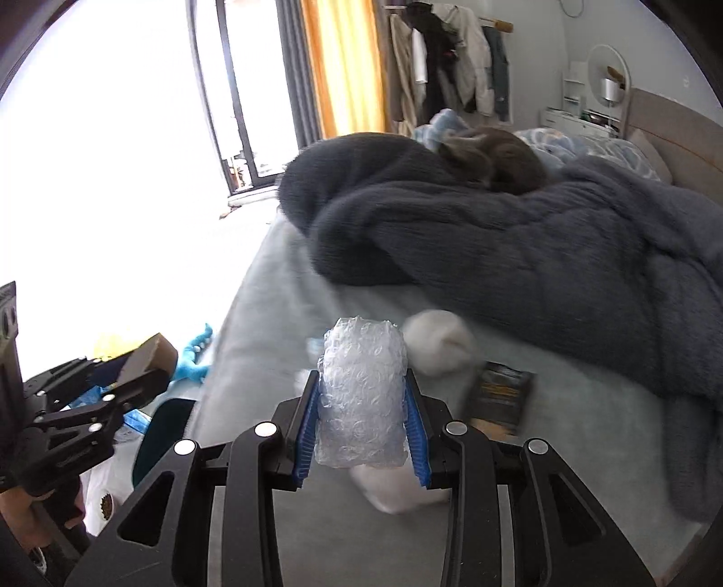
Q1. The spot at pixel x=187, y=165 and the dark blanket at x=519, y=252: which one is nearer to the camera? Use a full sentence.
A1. Depth-wise, of the spot at pixel x=187, y=165 and the dark blanket at x=519, y=252, the nearer is the dark blanket at x=519, y=252.

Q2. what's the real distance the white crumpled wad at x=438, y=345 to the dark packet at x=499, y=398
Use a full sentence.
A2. The dark packet at x=499, y=398 lies at a distance from the white crumpled wad at x=438, y=345 of about 2.6 in.

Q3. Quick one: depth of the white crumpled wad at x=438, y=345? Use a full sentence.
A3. The white crumpled wad at x=438, y=345 lies at roughly 8.5 in from the camera.

